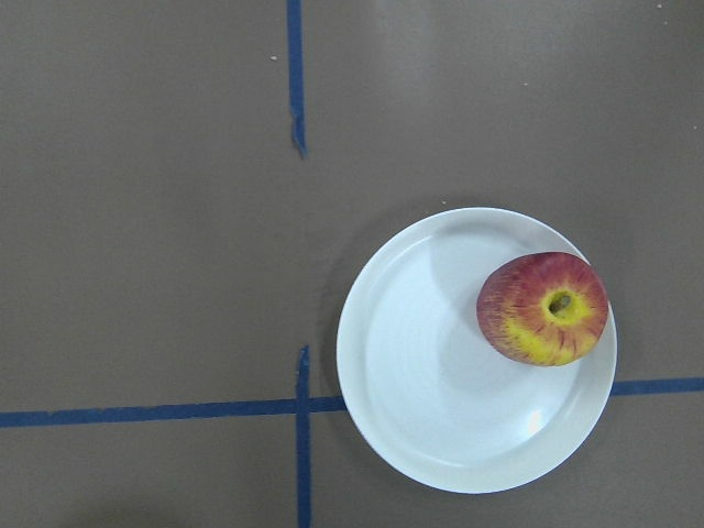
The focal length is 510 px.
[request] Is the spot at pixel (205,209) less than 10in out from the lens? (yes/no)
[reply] No
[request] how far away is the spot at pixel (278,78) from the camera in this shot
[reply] ~14.0in
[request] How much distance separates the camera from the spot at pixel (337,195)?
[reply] ~14.0in
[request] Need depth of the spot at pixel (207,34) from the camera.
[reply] ~13.9in
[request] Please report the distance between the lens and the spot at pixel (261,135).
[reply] ~13.9in
